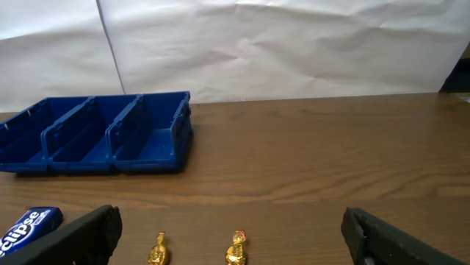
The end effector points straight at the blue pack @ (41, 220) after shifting 23.4 cm left and 15.2 cm down.
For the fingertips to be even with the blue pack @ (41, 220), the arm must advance 12.6 cm.
